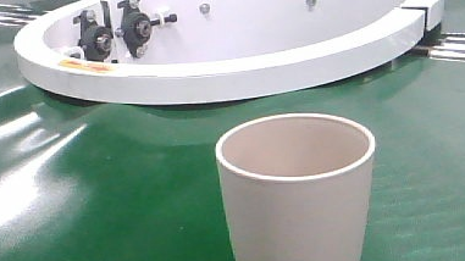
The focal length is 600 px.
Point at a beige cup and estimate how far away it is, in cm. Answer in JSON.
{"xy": [297, 218], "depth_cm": 28.0}
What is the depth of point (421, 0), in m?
0.757
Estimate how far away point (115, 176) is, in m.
0.517
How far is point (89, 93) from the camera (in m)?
0.662
